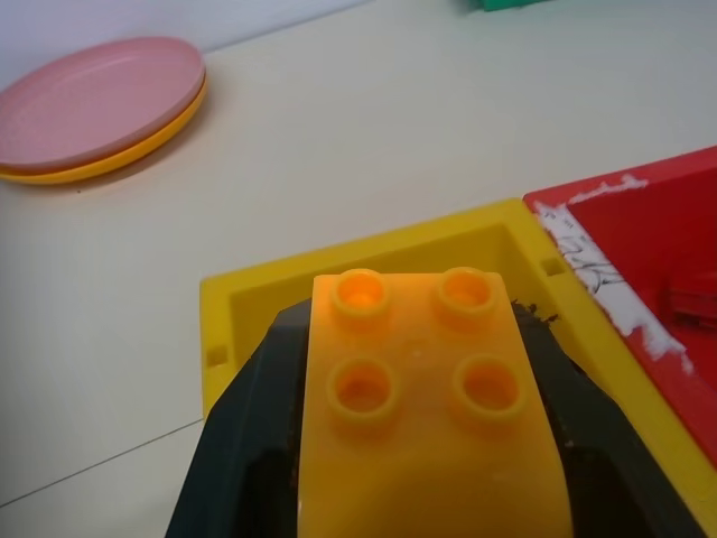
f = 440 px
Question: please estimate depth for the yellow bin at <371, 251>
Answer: Approx. 16.2 cm

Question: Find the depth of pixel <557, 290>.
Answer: Approx. 13.9 cm

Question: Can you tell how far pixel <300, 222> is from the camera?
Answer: Approx. 28.7 cm

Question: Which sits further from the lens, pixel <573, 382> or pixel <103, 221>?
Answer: Pixel <103, 221>

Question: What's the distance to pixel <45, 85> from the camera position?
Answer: Approx. 42.0 cm

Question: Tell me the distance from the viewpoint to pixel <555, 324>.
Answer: Approx. 13.7 cm

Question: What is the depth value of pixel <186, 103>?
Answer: Approx. 36.2 cm

